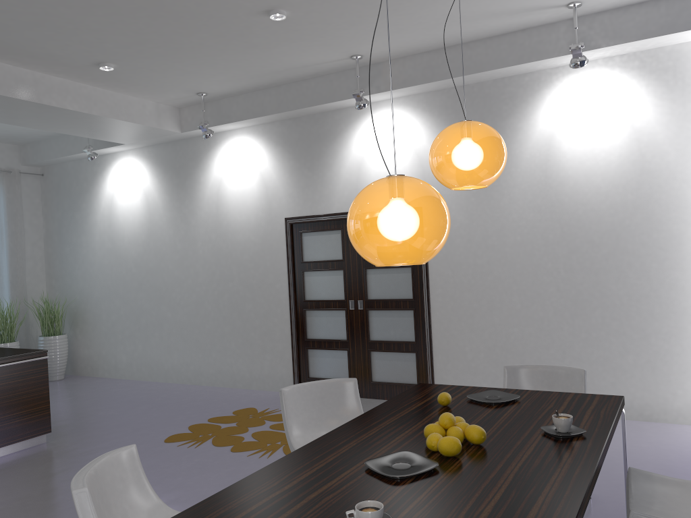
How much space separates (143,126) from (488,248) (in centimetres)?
415

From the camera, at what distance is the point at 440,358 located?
611 cm

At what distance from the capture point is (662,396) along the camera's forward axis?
16.8 feet

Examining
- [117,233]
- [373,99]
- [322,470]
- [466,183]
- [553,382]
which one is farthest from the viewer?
[117,233]

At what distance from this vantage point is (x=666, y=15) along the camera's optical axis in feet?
15.6

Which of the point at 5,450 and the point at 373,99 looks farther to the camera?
the point at 373,99

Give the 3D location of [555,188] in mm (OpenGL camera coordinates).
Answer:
(1931, 650, -5515)

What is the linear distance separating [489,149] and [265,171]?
4.82 meters

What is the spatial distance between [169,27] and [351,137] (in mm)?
2321

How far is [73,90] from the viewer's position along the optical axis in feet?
20.0

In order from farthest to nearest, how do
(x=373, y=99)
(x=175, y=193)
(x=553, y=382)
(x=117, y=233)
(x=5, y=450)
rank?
(x=117, y=233)
(x=175, y=193)
(x=373, y=99)
(x=5, y=450)
(x=553, y=382)

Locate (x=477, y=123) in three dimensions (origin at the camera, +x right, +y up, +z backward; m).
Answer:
(0.59, 0.61, -2.69)

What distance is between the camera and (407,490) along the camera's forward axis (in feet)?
6.49

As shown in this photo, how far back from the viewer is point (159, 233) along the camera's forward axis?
804 centimetres

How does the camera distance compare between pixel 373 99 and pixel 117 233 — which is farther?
pixel 117 233

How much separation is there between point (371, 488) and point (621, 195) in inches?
165

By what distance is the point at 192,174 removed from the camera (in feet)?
25.3

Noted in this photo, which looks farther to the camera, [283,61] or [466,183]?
[283,61]

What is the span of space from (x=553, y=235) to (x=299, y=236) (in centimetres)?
284

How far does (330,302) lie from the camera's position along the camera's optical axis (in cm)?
677

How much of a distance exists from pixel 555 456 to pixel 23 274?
8691mm

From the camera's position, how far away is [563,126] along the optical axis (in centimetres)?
546

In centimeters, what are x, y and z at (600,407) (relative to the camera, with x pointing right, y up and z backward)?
(122, -71, -287)
